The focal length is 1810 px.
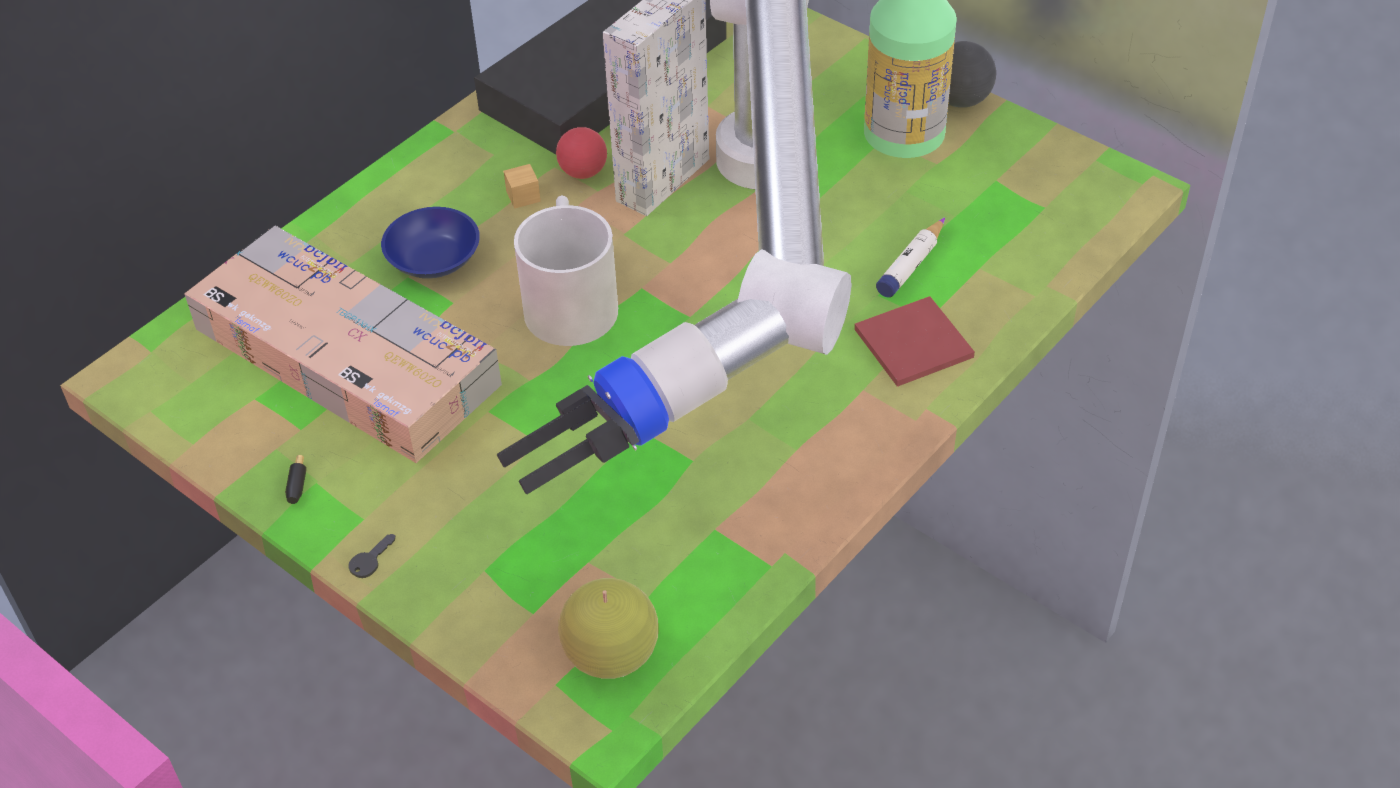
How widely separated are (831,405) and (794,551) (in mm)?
139

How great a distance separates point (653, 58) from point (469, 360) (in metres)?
0.276

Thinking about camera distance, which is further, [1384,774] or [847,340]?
[1384,774]

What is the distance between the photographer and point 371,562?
1258mm

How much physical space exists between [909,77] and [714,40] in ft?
0.774

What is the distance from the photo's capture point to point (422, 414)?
1299 mm

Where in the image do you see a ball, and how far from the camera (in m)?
[581, 153], 1.496 m

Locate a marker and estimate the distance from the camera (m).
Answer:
(909,260), 1.429 m

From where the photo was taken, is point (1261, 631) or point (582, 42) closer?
point (582, 42)

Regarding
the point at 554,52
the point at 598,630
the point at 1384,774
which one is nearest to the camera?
the point at 598,630

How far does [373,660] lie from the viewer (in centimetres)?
206.4

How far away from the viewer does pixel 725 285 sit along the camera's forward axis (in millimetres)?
1438

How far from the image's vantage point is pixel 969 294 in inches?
56.09

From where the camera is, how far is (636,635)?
3.797 feet

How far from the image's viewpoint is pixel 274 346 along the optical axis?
134.8cm

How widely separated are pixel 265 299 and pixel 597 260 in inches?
10.20

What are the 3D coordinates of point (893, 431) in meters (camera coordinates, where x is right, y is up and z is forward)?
(0.142, -0.028, 1.331)

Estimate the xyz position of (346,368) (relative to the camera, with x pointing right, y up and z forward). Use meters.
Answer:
(-0.260, 0.019, 1.331)

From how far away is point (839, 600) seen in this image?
2.104 metres
